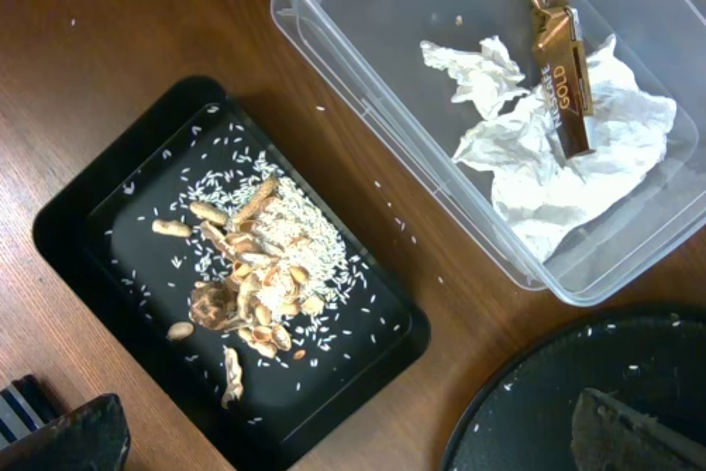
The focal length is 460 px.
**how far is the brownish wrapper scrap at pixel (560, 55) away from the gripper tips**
33.3 centimeters.

